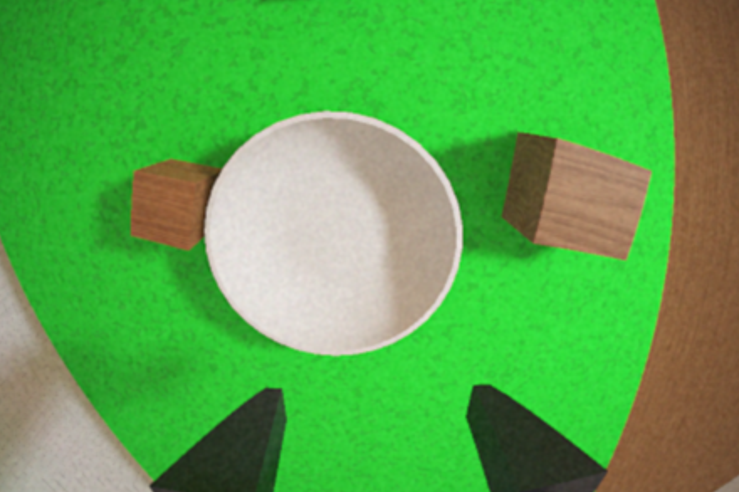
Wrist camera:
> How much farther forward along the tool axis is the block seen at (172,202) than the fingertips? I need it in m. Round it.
0.08 m
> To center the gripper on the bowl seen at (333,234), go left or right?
Left
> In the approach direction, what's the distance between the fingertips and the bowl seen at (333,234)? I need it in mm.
121 mm
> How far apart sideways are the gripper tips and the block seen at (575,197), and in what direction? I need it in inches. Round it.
Right by 4 in
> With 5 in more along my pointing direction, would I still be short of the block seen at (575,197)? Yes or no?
No
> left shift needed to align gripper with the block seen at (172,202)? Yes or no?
Yes
